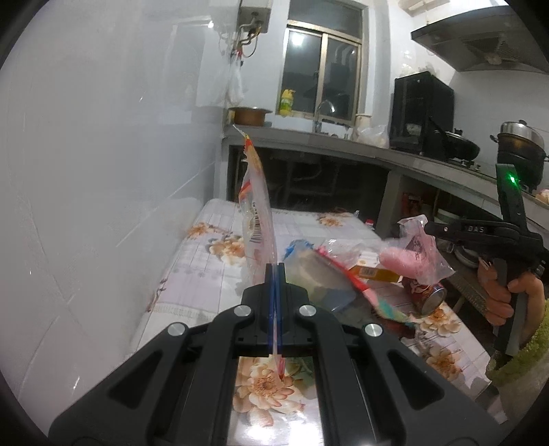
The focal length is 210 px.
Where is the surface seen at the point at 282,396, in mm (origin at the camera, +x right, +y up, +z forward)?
(7, -204, 178)

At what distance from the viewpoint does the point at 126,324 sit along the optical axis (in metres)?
0.197

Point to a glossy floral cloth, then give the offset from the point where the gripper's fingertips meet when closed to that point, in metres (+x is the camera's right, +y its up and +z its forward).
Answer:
(206, 274), offset (-0.128, -0.068, 0.234)

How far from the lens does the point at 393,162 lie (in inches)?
40.23

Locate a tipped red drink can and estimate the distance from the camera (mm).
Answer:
[427, 294], 293 mm

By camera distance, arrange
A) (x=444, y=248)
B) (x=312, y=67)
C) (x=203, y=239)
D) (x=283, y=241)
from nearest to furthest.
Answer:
(x=203, y=239), (x=283, y=241), (x=444, y=248), (x=312, y=67)

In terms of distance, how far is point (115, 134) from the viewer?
0.174 metres

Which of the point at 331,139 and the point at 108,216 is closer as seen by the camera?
the point at 108,216

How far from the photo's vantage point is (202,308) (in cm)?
28.8

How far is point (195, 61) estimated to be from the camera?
0.391m

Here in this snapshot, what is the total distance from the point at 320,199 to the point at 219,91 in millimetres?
1072

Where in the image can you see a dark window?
(322, 68)

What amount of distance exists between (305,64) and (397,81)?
0.827 metres

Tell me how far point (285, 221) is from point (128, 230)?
0.504 metres

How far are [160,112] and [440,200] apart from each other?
1498 mm

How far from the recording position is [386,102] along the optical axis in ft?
4.508

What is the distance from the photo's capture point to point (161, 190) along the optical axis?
1.138 ft

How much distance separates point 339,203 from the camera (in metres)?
1.617

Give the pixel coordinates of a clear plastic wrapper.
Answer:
[255,219]

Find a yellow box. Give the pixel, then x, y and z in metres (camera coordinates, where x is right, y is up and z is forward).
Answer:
(374, 273), at (0.204, -0.114, 0.395)

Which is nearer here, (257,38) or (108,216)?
(108,216)

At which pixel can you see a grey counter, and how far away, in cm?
[343,146], 116.4 cm

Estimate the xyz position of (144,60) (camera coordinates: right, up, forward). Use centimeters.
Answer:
(-17.6, 21.2, 18.0)
